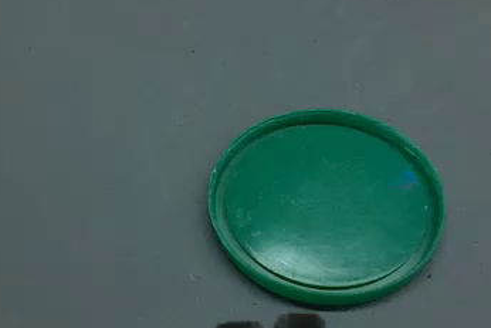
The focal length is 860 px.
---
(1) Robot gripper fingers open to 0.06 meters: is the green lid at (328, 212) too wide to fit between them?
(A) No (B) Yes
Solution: B
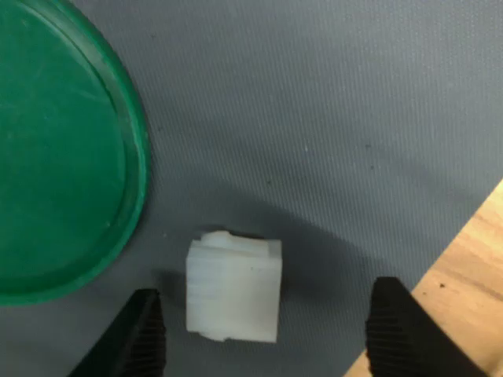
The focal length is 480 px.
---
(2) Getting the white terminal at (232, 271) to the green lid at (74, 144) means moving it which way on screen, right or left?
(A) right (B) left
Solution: B
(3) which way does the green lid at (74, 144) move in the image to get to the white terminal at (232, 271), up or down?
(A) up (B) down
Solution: B
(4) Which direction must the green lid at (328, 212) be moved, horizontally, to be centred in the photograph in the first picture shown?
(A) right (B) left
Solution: B
